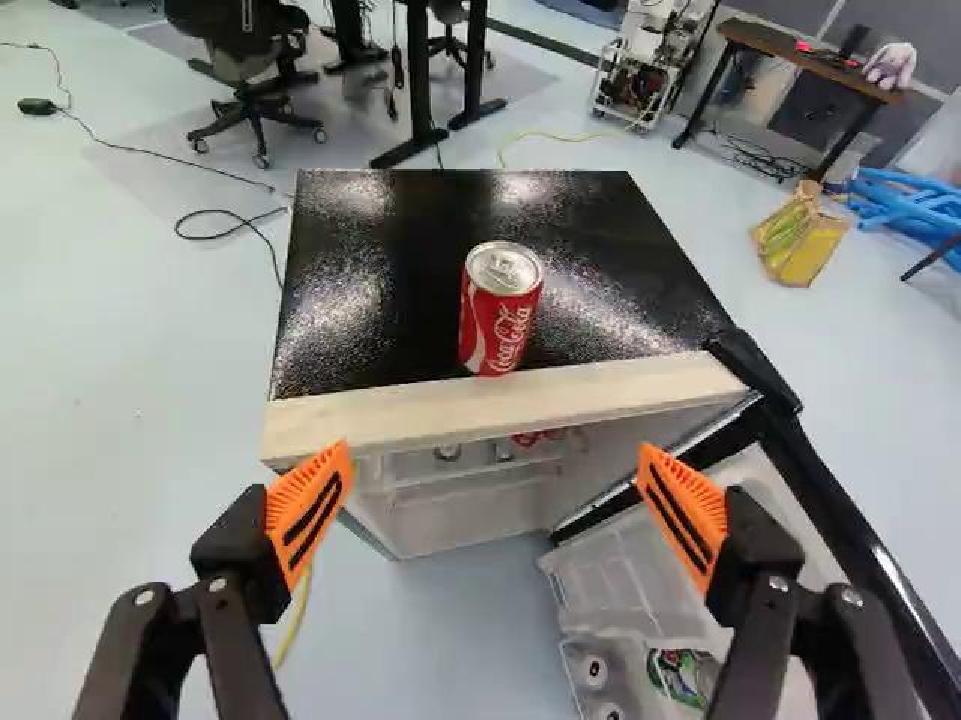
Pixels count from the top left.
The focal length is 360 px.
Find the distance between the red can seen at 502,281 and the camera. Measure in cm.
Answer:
24.8
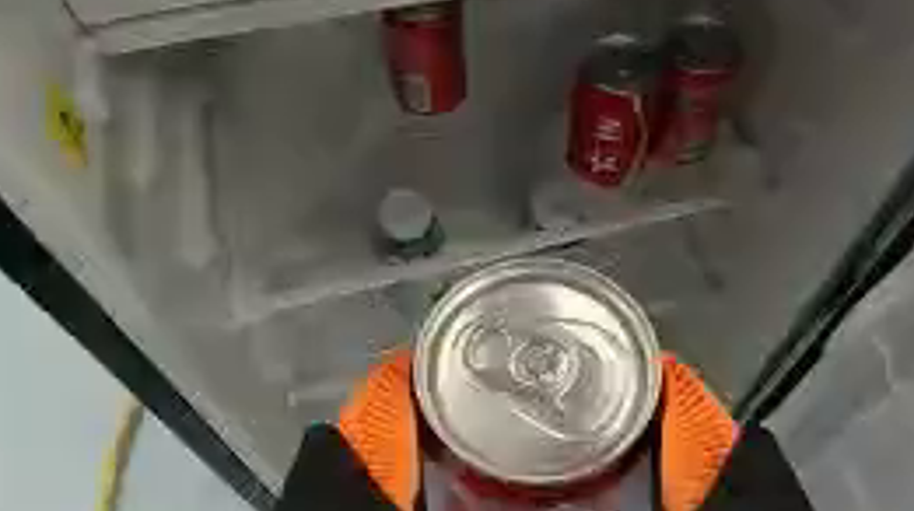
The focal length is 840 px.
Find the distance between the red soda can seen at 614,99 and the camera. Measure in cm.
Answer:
54.2
